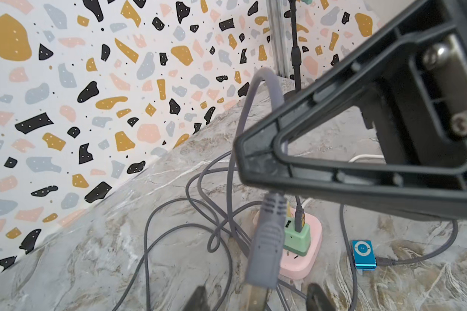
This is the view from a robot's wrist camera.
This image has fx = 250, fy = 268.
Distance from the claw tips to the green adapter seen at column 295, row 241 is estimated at 27.4cm.
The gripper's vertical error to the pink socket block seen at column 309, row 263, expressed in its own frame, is 21.3cm down.
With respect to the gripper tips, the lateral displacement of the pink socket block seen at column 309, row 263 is 7.8cm right.
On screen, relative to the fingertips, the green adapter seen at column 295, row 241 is higher.
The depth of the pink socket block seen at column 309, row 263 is 37.0cm.
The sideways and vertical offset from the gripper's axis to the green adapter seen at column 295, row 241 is 5.6cm right and 17.5cm down.
